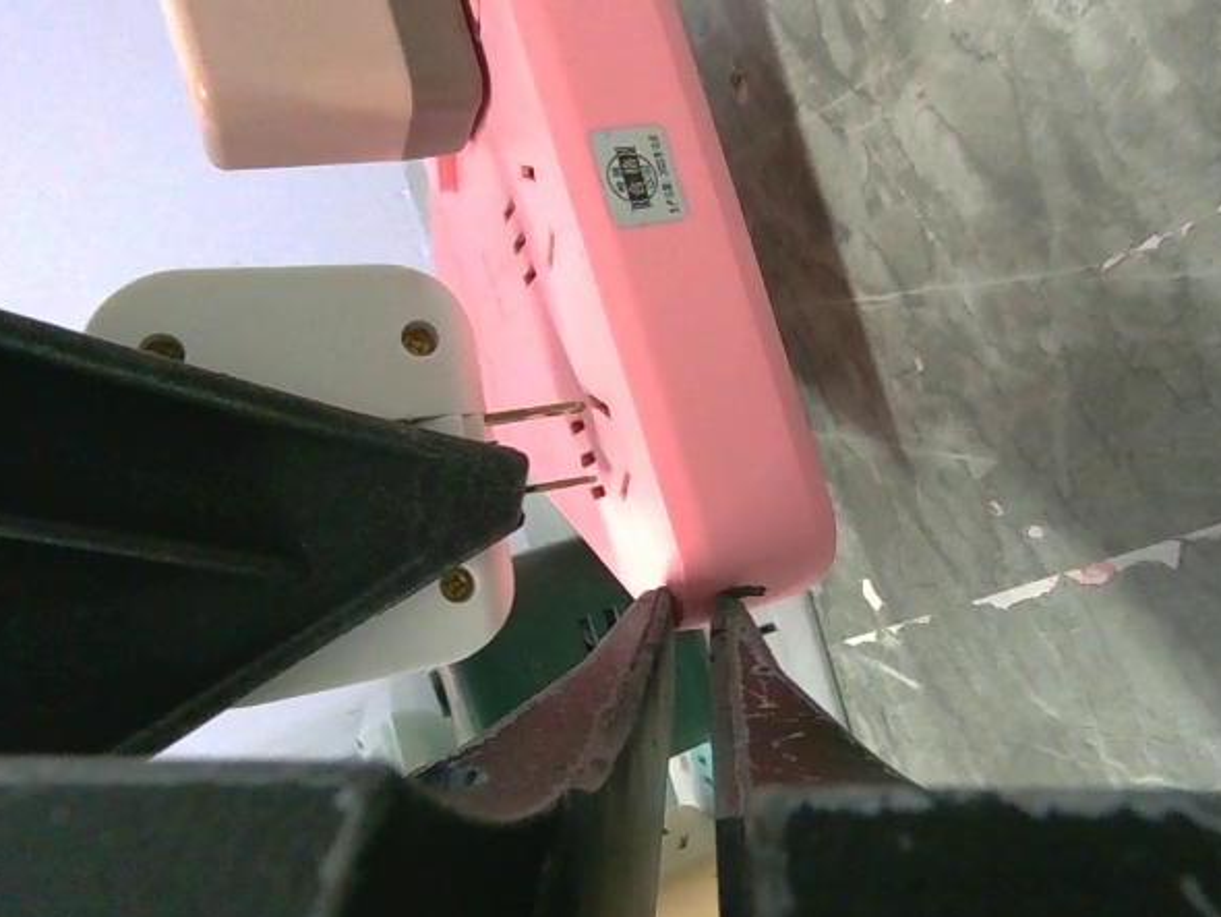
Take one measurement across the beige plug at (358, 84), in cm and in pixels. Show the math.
Real size ~ 4.9 cm
Opposite edges: (187, 84), (485, 84)
Size in the image = 485 - 187 = 298 px
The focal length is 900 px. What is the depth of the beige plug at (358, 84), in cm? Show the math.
Depth = focal length * real size / size in the image = 900 * 4.9 / 298 = 14.8 cm
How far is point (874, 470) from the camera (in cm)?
18.3
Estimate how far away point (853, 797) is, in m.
0.033
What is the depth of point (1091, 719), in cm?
14.4
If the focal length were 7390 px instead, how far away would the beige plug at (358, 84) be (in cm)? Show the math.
Depth = focal length * real size / size in the image = 7390 * 4.9 / 298 = 121.5 cm
